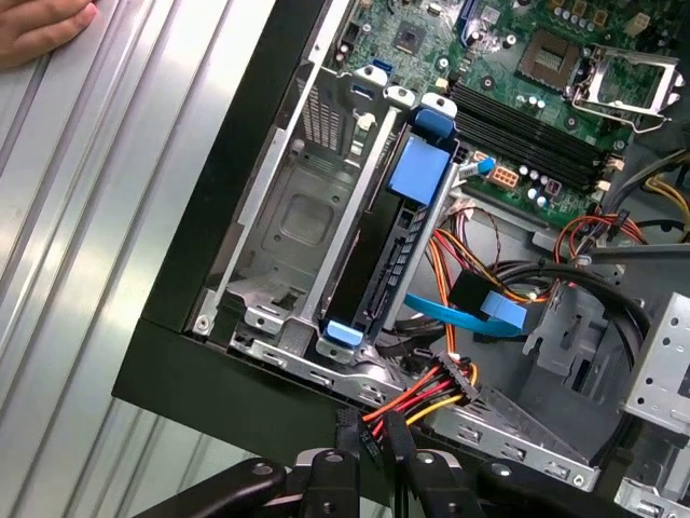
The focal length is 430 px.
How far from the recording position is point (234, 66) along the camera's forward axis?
13.76 inches

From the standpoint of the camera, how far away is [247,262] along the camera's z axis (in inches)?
13.51

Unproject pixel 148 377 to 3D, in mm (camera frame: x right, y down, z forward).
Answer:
(-82, 47, 176)

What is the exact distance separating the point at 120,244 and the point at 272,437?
245 millimetres

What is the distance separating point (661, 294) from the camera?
0.811ft

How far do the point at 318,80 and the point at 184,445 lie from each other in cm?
30.4

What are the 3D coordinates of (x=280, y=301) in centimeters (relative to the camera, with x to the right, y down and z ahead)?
(-3.8, 2.2, 25.1)

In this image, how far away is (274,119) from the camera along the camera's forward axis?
0.586 ft

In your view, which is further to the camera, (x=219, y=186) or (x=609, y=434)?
(x=609, y=434)

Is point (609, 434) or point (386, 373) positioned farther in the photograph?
point (609, 434)

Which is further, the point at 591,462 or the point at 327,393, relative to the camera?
the point at 591,462

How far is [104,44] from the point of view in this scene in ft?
1.128

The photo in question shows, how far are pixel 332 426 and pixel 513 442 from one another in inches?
3.20

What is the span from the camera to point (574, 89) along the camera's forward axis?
338 mm

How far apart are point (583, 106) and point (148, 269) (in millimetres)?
378

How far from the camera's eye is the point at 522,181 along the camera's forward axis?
0.339 m

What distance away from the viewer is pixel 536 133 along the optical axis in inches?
13.12

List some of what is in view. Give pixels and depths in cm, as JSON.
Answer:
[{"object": "drive cage", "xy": [283, 231], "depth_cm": 34.7}, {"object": "disk", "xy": [401, 254], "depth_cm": 20.5}]
